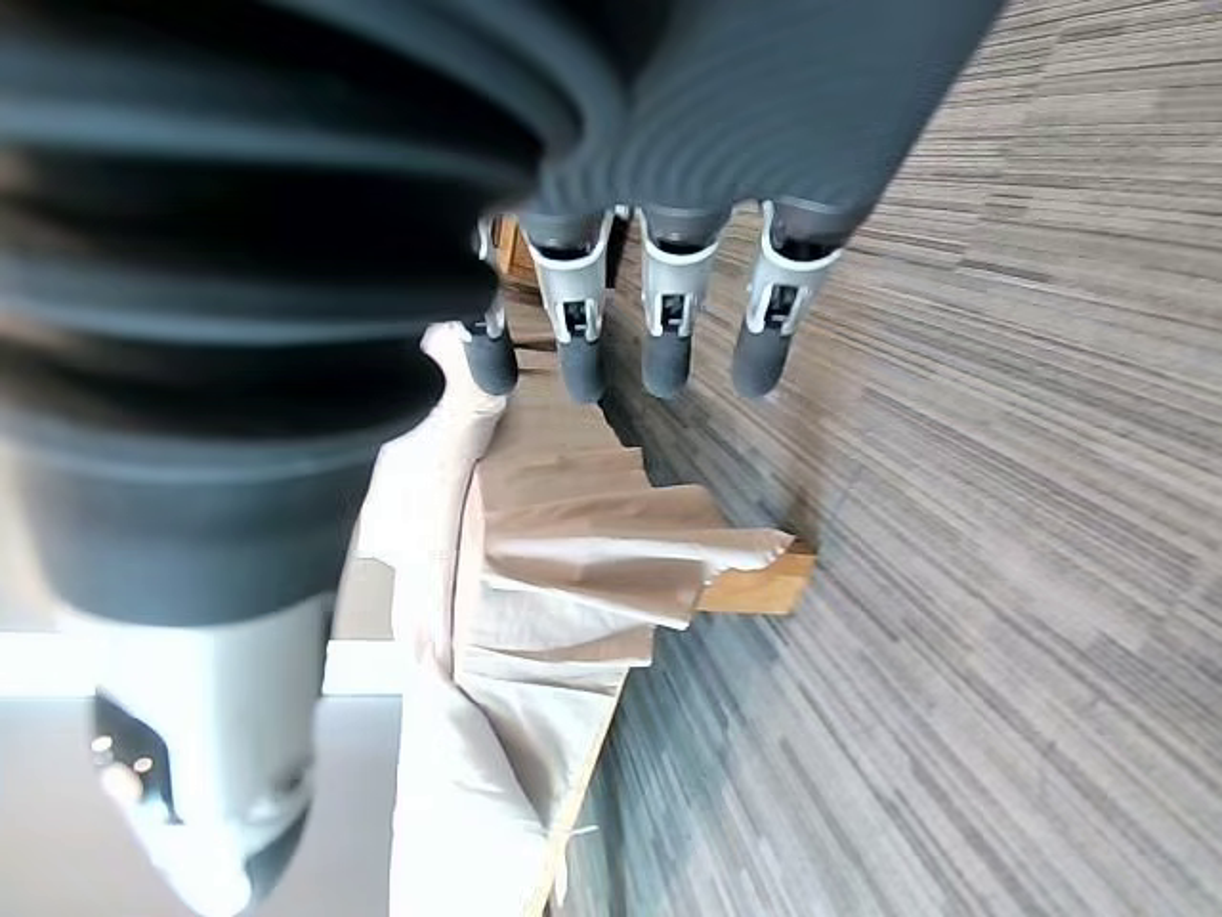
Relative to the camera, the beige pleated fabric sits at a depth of 33 inches.
